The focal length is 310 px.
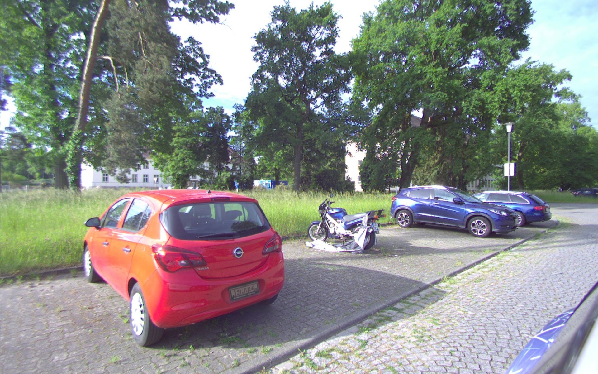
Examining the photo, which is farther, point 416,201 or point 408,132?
point 408,132

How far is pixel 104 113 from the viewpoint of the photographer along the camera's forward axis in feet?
71.1

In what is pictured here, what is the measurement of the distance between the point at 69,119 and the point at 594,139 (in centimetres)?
8944

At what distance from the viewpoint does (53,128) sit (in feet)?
78.2

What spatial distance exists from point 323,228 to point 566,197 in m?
41.7

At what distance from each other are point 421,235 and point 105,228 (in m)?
8.61

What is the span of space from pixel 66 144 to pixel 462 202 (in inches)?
999

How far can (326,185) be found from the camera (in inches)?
1420

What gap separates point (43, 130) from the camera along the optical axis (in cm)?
2508

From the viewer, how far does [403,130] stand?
36.2 metres

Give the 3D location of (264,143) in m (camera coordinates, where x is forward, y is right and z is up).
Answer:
(29.08, -2.86, 3.60)

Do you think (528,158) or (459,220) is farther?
(528,158)

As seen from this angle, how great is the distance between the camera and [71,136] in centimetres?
2068

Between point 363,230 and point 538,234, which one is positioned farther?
point 538,234

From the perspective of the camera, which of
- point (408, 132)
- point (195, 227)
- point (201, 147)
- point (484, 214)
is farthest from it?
point (201, 147)

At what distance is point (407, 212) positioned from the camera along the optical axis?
11874 millimetres

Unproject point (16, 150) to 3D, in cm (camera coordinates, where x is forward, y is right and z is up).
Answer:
(3220, -2899, 332)

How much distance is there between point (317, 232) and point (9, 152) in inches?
1526

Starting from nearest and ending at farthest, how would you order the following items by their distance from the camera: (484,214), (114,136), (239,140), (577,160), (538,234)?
(484,214), (538,234), (114,136), (239,140), (577,160)

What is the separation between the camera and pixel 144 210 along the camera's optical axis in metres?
3.57

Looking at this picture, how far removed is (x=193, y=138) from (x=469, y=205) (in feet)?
155

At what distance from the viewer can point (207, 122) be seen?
50.6m

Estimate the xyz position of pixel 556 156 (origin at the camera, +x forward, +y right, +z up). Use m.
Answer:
(52.48, 44.30, 4.45)
